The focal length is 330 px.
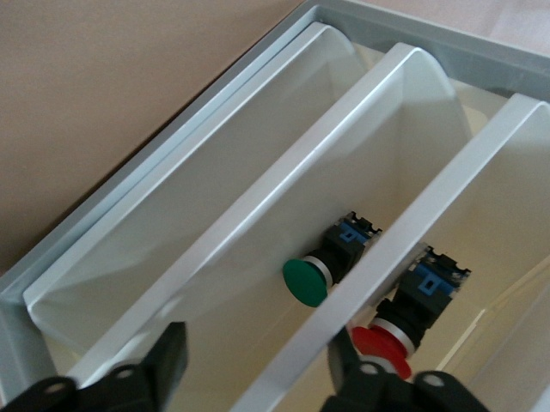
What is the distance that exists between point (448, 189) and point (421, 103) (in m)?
0.07

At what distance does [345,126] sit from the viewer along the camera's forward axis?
17.1 centimetres

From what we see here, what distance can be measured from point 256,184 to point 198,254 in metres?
0.04

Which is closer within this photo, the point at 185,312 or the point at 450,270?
the point at 185,312

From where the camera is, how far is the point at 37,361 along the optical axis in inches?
6.61

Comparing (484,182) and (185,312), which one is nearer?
(185,312)

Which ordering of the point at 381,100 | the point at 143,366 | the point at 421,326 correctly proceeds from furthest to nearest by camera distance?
the point at 421,326 → the point at 381,100 → the point at 143,366

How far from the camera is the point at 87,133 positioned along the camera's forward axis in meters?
0.18

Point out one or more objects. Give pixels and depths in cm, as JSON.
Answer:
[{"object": "green-capped button", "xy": [307, 281], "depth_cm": 22.5}, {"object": "red cap", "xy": [384, 344], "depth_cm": 19.7}]

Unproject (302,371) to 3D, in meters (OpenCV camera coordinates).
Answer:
(0.009, 0.062, 0.128)

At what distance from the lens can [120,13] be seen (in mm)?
158

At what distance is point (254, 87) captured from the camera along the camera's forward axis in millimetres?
202

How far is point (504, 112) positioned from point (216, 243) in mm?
152

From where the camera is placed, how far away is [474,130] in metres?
0.19

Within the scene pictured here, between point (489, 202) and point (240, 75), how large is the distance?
186 mm

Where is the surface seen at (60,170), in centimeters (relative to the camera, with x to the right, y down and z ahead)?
(-12.0, -2.2, 18.2)

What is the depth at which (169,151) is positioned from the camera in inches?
7.74

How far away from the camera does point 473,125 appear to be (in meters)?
0.19
